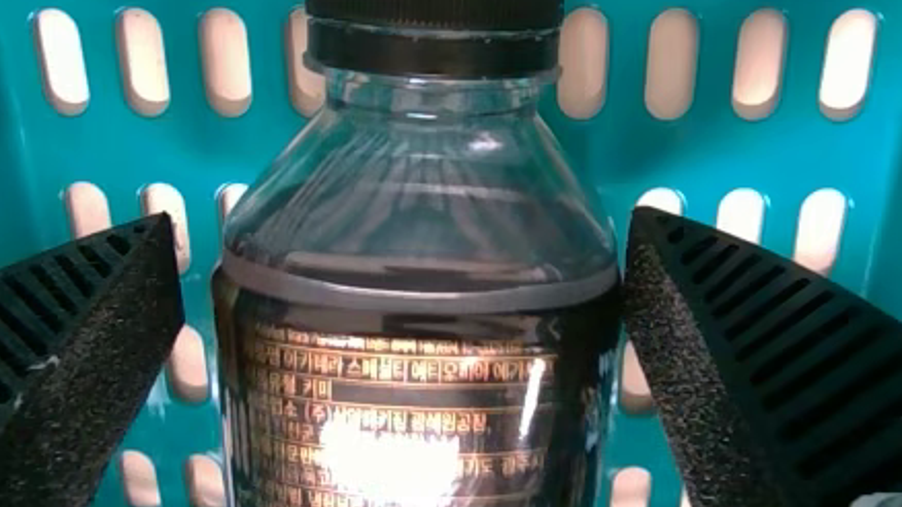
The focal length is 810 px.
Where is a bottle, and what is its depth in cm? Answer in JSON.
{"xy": [419, 271], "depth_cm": 10.4}
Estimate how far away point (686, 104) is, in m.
0.164
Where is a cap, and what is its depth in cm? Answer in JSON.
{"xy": [396, 7], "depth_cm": 10.5}
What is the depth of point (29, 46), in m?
0.164
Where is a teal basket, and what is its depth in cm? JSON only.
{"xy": [861, 23], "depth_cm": 15.7}
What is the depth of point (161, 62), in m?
0.164
